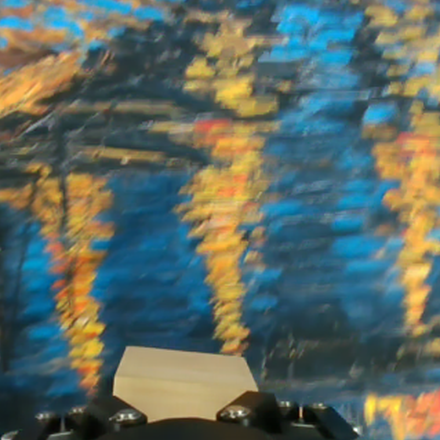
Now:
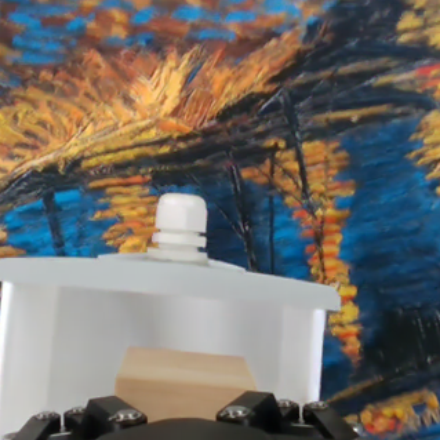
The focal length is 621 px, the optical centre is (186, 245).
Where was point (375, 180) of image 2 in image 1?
[136, 227]
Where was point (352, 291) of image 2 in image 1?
[98, 329]
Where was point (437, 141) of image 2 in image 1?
[207, 199]
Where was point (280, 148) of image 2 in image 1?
[43, 175]
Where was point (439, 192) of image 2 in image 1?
[199, 250]
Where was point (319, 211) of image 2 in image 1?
[73, 248]
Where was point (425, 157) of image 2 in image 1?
[191, 214]
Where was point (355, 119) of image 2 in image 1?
[124, 161]
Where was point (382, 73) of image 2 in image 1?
[161, 119]
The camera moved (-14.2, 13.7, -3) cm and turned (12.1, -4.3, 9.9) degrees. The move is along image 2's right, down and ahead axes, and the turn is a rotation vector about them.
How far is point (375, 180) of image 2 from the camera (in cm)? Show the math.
In image 1: (136, 227)
Lens distortion: small
With the camera's turn undone = (136, 227) rotated by (-12.1, 4.3, -9.9) degrees = (191, 364)
Shift in x = 191 - 375 = -184 px
Pixels from centre = 191 - 186 = 5 px
Depth = (focal length · move right - pixels from centre · move ahead) / shift = (621 · (-14.2) - 5 · (-3)) / (-184) = (-8818.2 - (-15)) / (-184) = -8803.2 / (-184) = 47.8 cm
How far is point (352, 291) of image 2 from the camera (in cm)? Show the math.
In image 1: (98, 329)
Lens distortion: small
With the camera's turn undone = (98, 329) rotated by (-12.1, 4.3, -9.9) degrees = (170, 478)
Shift in y = 478 - 291 = 187 px
Pixels from centre = 478 - 245 = 233 px
Depth = (focal length · move down - pixels from centre · move ahead) / shift = (621 · 13.7 - 233 · (-3)) / 187 = (8507.7 - (-699)) / 187 = 9206.7 / 187 = 49.2 cm
